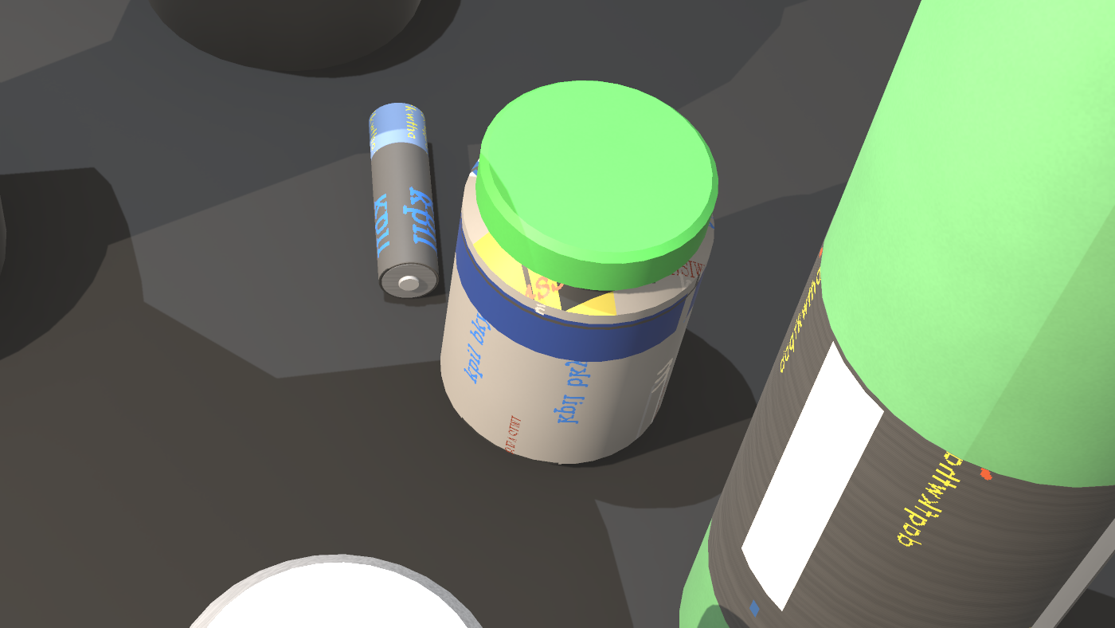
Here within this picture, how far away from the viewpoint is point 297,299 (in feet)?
1.762

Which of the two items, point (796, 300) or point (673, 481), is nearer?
point (673, 481)

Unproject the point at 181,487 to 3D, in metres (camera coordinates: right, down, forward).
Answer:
(-0.104, 0.048, 0.493)

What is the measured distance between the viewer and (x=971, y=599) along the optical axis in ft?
1.249

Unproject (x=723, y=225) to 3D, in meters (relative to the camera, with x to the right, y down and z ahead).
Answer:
(0.054, -0.029, 0.577)

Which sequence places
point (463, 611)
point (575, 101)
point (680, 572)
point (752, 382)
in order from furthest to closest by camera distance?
point (752, 382) > point (680, 572) > point (575, 101) > point (463, 611)

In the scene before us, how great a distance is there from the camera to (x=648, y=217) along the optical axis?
0.446 meters

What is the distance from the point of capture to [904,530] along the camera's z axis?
1.209 ft

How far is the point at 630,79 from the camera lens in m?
0.611

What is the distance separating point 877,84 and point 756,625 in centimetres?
25.9

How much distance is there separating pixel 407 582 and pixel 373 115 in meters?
0.249

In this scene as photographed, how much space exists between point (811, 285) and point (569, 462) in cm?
15.1

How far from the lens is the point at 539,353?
467 mm

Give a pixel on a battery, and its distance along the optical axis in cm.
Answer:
[403,202], 54.1 cm

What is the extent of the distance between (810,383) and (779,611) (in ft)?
0.238

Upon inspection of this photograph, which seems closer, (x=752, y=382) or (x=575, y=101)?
(x=575, y=101)

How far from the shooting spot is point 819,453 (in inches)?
14.82

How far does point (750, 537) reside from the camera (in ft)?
1.378
